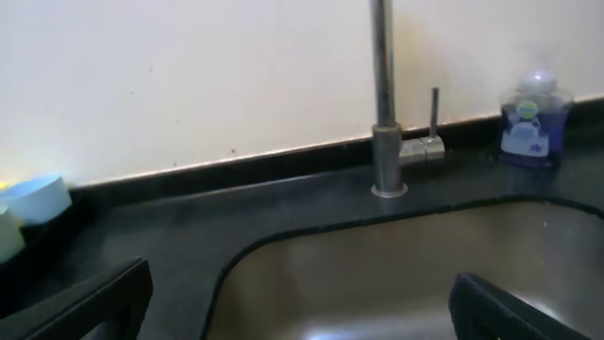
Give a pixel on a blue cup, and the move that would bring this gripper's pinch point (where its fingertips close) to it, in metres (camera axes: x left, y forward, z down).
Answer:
[34,200], offset (0.375, 0.334, 0.004)

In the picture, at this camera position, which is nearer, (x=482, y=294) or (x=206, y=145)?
(x=482, y=294)

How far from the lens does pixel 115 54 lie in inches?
17.04

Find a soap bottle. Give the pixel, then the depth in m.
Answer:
[530,120], 0.436 m

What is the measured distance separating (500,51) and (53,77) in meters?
0.668

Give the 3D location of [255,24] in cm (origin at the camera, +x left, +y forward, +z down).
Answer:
(6.3, 42.5, -20.6)

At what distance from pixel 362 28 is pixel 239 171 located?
28.3 centimetres

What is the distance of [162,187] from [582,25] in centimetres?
69.7

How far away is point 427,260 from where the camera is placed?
0.416 m

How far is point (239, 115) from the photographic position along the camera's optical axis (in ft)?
1.565

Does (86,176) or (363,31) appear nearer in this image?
(363,31)

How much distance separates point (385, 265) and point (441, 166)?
183 millimetres

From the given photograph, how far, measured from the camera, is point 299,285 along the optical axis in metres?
0.418

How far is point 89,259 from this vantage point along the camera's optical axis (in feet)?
1.355

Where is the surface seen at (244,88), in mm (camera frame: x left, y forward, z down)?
(83, 461, -126)

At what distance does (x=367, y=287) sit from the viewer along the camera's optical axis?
1.388 ft

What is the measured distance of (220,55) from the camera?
44.0 centimetres

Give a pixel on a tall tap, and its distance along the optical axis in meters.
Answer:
(383, 104), 0.385 meters

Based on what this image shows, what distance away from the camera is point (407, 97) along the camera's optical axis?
495 millimetres

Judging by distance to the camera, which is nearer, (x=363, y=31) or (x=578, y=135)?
(x=363, y=31)
